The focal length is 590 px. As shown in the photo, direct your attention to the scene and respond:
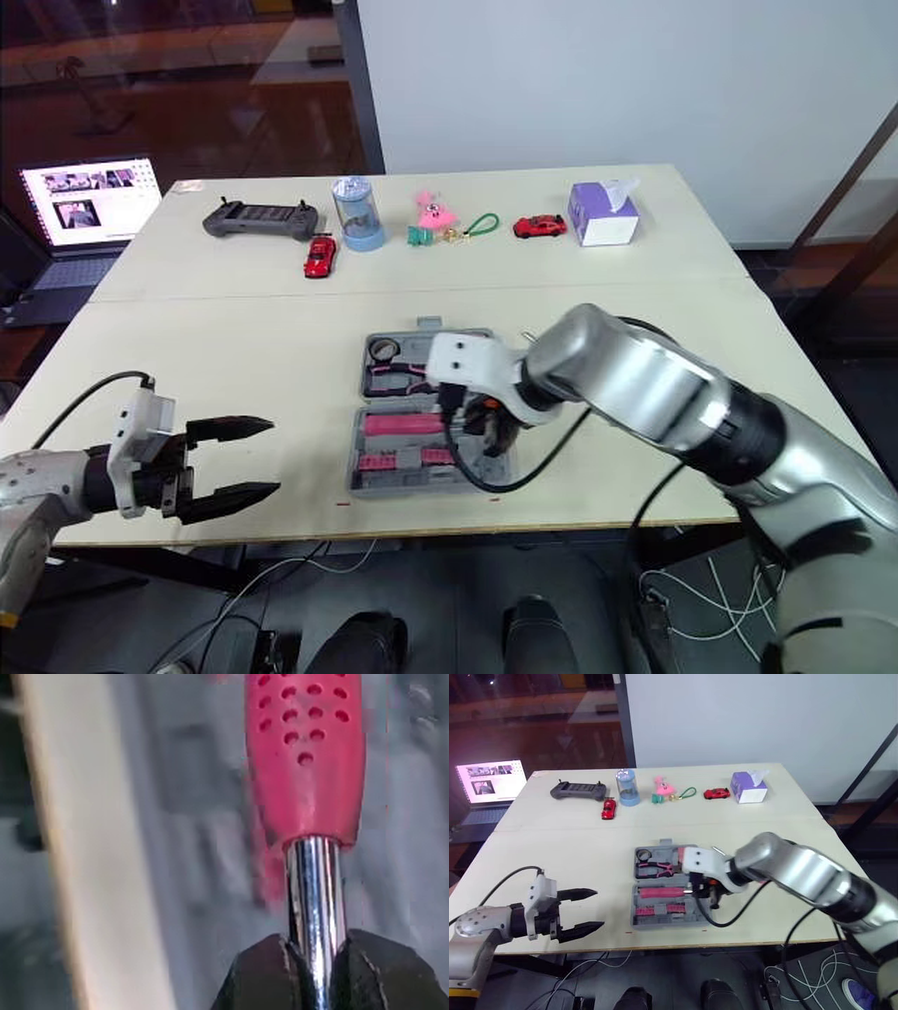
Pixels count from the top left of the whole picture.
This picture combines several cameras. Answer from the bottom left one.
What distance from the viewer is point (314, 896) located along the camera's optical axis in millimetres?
95

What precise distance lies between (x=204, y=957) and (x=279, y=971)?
12.4 cm

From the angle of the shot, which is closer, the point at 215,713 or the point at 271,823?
the point at 271,823

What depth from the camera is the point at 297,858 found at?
9.9cm

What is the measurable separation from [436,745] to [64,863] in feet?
0.460

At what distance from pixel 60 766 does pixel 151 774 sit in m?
0.042

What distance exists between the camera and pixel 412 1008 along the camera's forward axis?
0.067 metres

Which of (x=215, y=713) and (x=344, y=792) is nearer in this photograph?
(x=344, y=792)

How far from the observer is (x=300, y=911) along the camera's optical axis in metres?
0.095

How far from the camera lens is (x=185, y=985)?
19.4cm

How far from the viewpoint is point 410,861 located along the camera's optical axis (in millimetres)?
195

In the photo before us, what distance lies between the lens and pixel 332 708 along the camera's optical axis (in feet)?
0.355

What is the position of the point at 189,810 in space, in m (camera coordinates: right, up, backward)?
(-0.012, 0.010, -0.208)

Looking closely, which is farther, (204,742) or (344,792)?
(204,742)

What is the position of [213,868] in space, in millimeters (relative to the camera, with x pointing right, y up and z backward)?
(-4, -10, -202)

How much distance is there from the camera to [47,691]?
0.767ft

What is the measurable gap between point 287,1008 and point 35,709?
19.5cm
